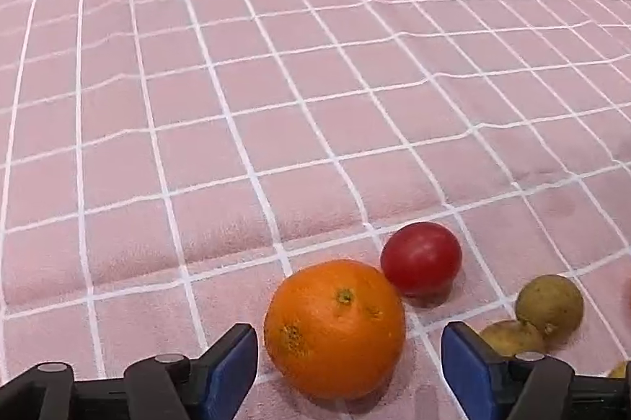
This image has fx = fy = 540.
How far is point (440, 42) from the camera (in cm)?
33.7
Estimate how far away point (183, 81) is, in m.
0.281
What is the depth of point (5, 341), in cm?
16.9
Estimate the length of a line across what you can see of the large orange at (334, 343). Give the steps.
Physical span ≈ 4.5 cm
Edges: (334, 260), (334, 400)
Apparent span = 400 − 260 = 140 px
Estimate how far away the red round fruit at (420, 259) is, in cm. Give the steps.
Physical span ≈ 3.0 cm
Edges: (388, 238), (453, 281)
Apparent span = √((453 − 388)² + (281 − 238)²) = 78 px
Distance = focal length × physical span ÷ apparent span = 540 × 3.0 ÷ 78 = 20.8 cm
